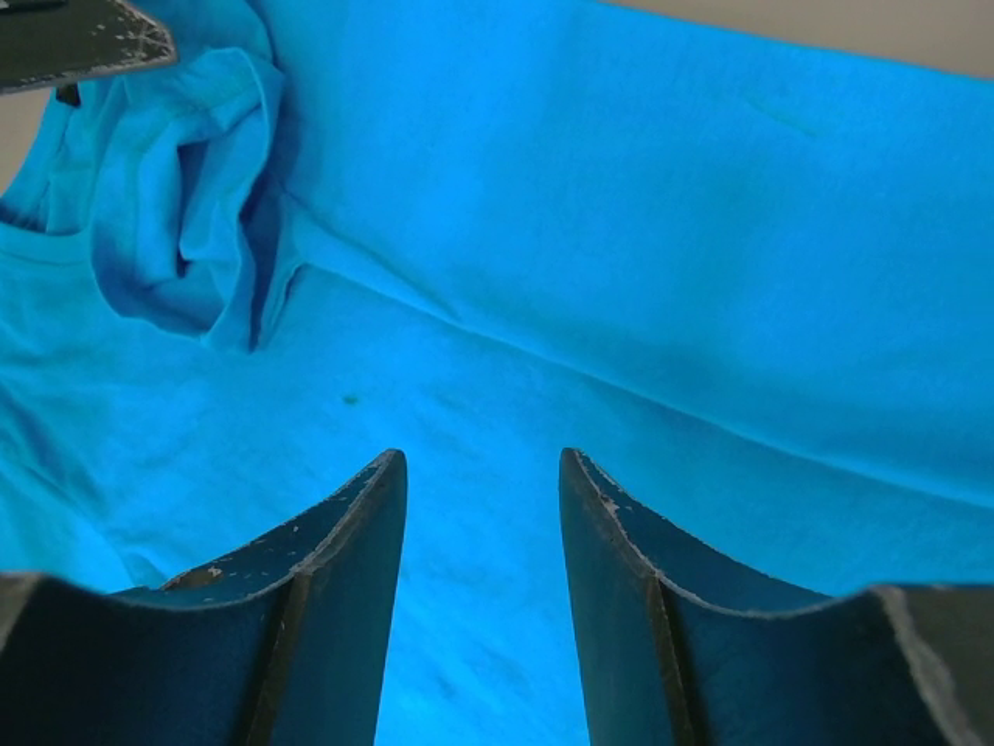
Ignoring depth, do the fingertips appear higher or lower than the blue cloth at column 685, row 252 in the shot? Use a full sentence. In the shot, the fingertips appear lower than the blue cloth at column 685, row 252.
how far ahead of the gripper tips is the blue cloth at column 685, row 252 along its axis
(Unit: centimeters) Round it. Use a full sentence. The blue cloth at column 685, row 252 lies ahead of the gripper tips, along the gripper axis, by 7 centimeters.
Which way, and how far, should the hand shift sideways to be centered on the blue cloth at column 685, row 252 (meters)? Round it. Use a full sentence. The lateral move that lines the hand up with the blue cloth at column 685, row 252 is 0.06 meters right.
